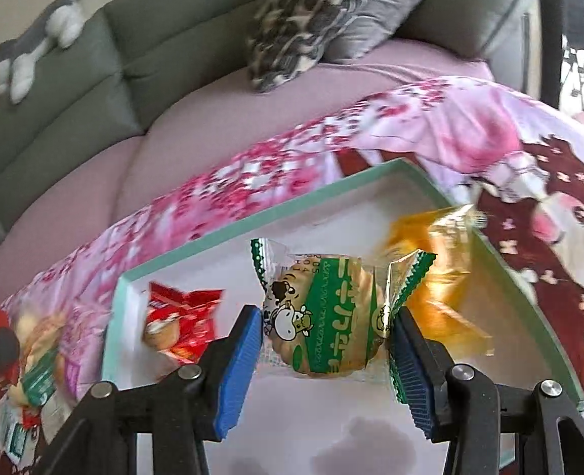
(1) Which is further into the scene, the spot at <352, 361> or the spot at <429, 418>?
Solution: spot at <352, 361>
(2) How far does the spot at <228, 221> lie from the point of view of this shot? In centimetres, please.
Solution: 31.7
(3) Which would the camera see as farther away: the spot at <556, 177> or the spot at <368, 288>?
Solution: spot at <556, 177>
